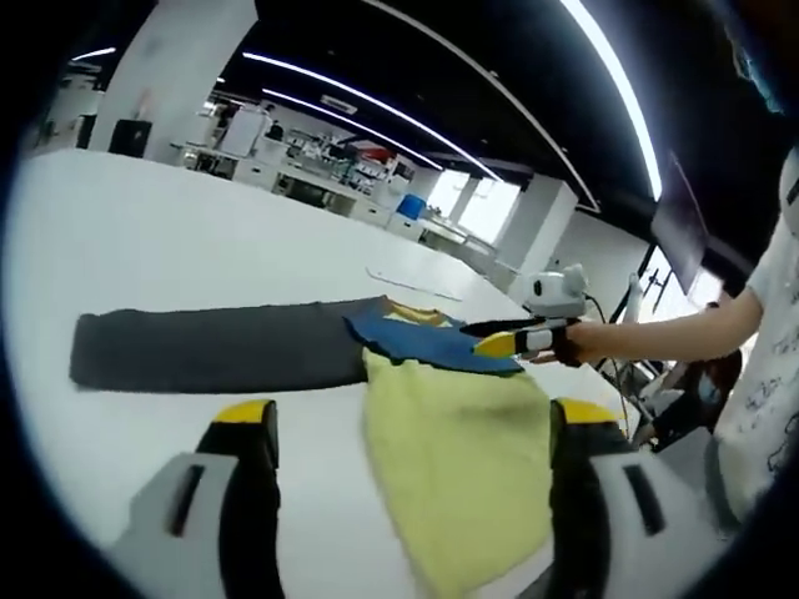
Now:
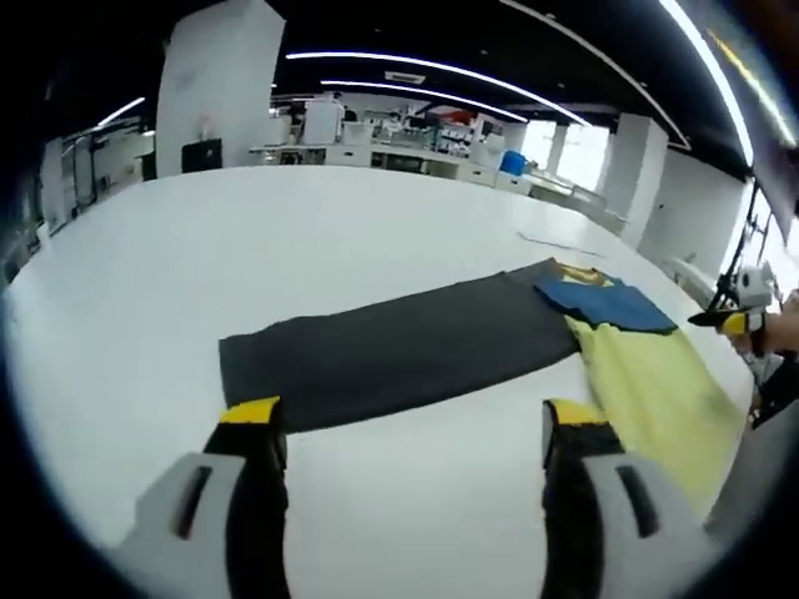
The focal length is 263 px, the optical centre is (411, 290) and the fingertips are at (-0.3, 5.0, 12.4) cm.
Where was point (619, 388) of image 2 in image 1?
[399, 420]
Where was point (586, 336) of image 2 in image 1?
[372, 368]
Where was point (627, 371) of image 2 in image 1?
[422, 406]
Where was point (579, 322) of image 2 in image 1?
[376, 355]
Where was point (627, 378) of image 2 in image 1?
[416, 413]
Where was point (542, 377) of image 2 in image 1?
[321, 397]
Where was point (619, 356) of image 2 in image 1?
[419, 391]
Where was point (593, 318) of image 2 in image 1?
[395, 353]
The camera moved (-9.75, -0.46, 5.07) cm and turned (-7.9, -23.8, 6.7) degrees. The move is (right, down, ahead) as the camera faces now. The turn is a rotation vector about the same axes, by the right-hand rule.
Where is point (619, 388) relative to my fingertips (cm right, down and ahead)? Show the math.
In image 1: (399, 420)
Lens distortion: too large to triangulate
Depth by eye ≈ 17.9 cm
Right of the camera ≈ 19.9 cm
Down from the camera ≈ 9.4 cm
Offset = (right, down, depth) − fingertips = (19.9, 9.4, 17.9) − (-0.3, 5.0, 12.4) = (20.2, 4.4, 5.5) cm
Between the fingers? no
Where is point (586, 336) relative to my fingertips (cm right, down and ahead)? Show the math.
In image 1: (372, 368)
Lens distortion: too large to triangulate
Depth by eye ≈ 23.1 cm
Right of the camera ≈ 18.5 cm
Down from the camera ≈ 4.8 cm
Offset = (right, down, depth) − fingertips = (18.5, 4.8, 23.1) − (-0.3, 5.0, 12.4) = (18.8, -0.2, 10.7) cm
Between the fingers? no
